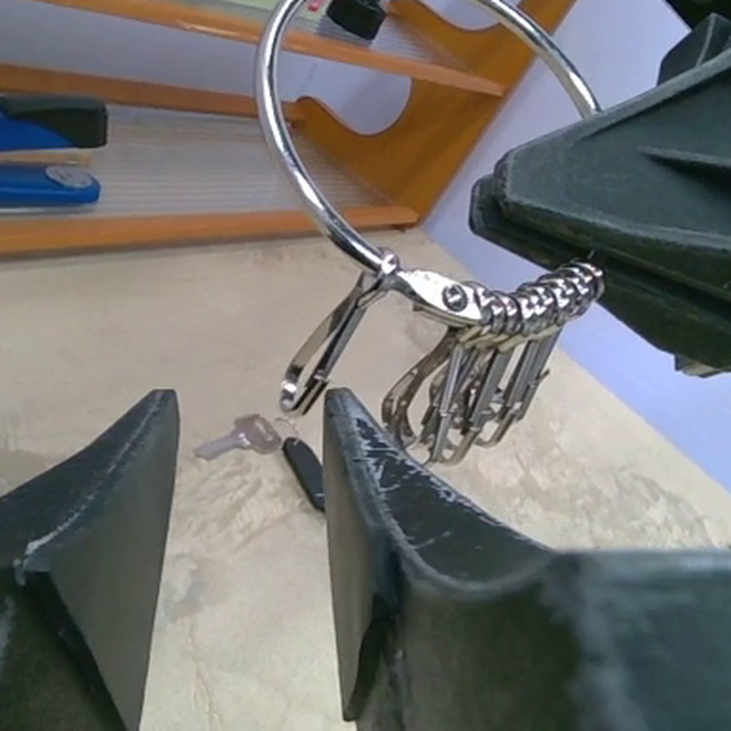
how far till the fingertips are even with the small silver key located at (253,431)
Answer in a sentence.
In the pointing direction, the distance still to close between the jaws and the small silver key located at (253,431) is 12.4 cm.
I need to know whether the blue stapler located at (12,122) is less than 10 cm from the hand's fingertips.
no
